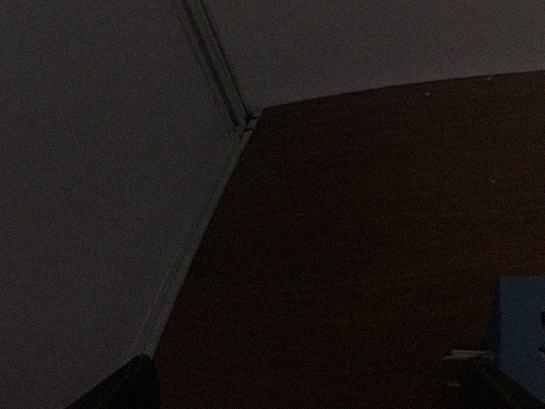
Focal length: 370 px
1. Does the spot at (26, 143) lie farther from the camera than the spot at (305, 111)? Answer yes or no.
no
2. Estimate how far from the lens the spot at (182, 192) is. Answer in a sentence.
Seen from the camera, the spot at (182, 192) lies at a depth of 37.2 cm.
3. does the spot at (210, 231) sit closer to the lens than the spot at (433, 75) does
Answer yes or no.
yes
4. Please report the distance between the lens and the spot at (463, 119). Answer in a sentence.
The spot at (463, 119) sits 30.4 cm from the camera.
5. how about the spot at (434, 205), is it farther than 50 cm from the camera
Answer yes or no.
no
